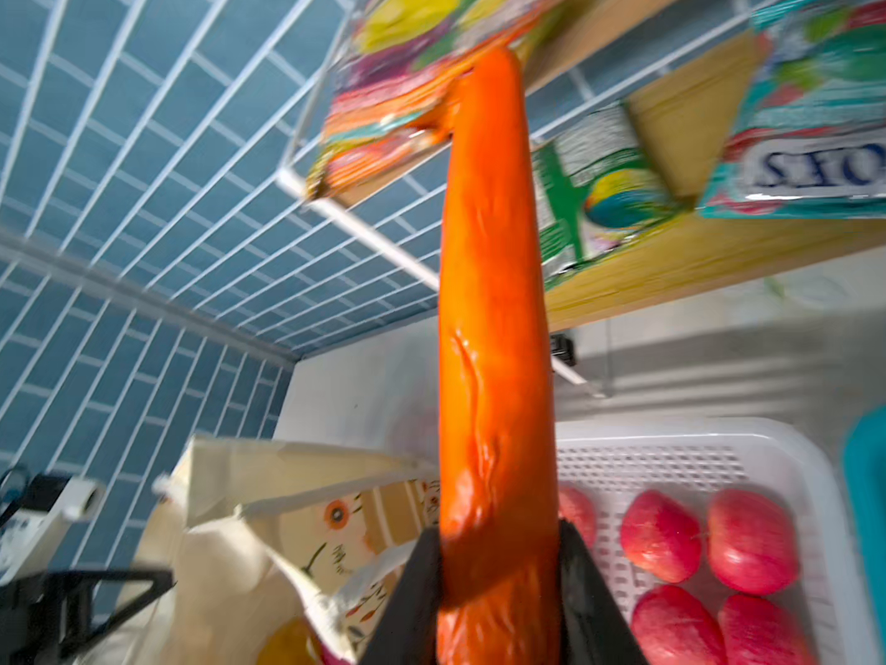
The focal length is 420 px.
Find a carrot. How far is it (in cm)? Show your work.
Location: (490, 304)
Opposite edges: (439, 352), (548, 352)
Apparent size = 548 − 439 = 109 px
True size ≈ 2.1 cm
Distance from the camera = focal length × true size / apparent size = 420 × 2.1 / 109 = 8.1 cm
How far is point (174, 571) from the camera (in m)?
0.388
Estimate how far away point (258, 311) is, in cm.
82.8
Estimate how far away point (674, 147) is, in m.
0.322
